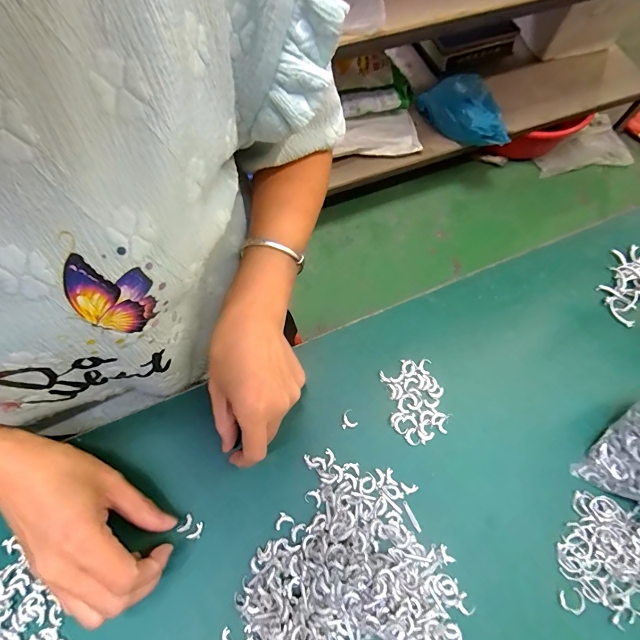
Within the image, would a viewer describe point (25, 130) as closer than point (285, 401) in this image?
Yes

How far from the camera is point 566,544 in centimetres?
28.9

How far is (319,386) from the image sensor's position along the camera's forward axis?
32.6 cm

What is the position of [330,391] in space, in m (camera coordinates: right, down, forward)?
(0.009, 0.064, 0.326)

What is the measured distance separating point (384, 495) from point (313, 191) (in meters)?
0.27

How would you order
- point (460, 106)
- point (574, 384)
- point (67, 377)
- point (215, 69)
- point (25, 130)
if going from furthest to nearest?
point (460, 106)
point (574, 384)
point (67, 377)
point (215, 69)
point (25, 130)

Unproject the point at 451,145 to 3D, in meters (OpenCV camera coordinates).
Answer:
(0.396, -0.525, 1.103)

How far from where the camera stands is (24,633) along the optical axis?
10.05 inches

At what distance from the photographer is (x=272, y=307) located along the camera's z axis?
288 mm

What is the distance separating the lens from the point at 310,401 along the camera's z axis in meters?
0.32

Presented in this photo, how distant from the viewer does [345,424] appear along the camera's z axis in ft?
1.03

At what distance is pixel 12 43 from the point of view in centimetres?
13.1

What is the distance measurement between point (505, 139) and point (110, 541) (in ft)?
4.14

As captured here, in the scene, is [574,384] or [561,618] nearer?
[561,618]

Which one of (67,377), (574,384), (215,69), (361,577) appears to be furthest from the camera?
(574,384)

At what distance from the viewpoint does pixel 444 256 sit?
3.869 feet

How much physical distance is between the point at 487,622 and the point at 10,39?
0.42 meters

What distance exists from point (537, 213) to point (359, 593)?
50.47 inches

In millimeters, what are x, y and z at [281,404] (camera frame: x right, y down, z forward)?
(-28, 61, 263)

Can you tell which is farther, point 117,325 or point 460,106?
point 460,106

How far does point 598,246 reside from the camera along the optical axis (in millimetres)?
385

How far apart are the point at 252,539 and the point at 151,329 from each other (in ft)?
0.60

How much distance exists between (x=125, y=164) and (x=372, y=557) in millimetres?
303
